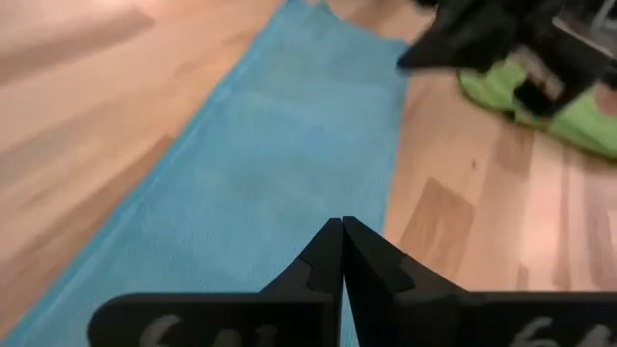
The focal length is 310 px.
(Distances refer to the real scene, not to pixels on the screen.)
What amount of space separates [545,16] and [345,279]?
10.62 inches

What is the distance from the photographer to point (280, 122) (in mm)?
247

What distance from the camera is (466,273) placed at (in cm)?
21.8

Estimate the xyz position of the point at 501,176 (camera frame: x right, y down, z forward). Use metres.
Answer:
(0.180, 0.001, 0.292)

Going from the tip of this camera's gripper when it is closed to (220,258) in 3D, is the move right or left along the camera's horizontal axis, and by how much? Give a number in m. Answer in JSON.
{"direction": "left", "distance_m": 0.061}

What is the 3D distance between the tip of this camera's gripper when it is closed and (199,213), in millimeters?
108

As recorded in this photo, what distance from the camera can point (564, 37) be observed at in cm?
21.3

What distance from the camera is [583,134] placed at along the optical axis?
35.5cm

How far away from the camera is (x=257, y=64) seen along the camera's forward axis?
0.921ft

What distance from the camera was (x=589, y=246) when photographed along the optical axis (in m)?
0.27

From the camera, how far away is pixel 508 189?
0.28 meters

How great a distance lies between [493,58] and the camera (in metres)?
0.25

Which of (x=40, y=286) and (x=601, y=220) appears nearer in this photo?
(x=40, y=286)

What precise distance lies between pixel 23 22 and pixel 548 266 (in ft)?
1.45

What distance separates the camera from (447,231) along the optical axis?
234 mm

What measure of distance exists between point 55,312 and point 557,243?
34.8 cm

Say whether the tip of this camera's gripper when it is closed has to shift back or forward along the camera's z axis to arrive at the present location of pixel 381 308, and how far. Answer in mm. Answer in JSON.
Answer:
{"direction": "back", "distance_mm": 45}

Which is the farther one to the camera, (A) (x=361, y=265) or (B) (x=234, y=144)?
(B) (x=234, y=144)

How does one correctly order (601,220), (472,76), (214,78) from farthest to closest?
(472,76) → (601,220) → (214,78)

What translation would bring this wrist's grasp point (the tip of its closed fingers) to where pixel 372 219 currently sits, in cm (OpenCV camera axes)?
(3.3, 1.1, 11.1)

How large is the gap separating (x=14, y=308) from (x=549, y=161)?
0.44 metres

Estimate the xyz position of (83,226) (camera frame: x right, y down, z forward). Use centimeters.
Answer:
(-12.0, 2.7, 16.3)

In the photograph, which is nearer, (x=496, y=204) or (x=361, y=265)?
(x=361, y=265)

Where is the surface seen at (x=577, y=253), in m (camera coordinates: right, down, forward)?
(0.227, 0.066, 0.263)

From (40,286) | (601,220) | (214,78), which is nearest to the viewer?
(40,286)

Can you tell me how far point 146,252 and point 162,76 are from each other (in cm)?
14.1

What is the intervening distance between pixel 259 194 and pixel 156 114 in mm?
94
